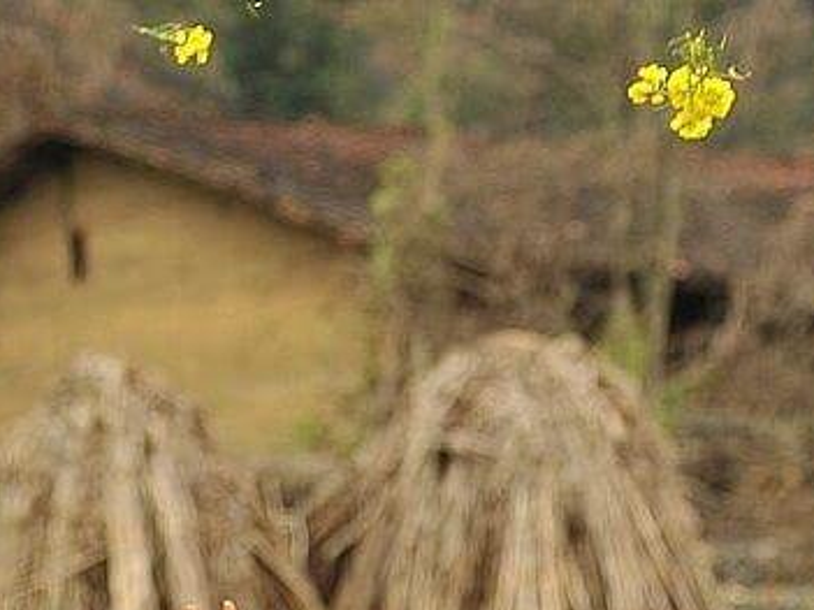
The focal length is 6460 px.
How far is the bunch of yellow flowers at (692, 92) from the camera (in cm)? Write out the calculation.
Endpoints: (726, 40), (665, 124)
Physical size ≈ 17.1 cm
Apparent size = √((726 − 665)² + (124 − 40)²) = 104 px
Depth = focal length × physical size / apparent size = 6460 × 17.1 / 104 = 1062.2 cm
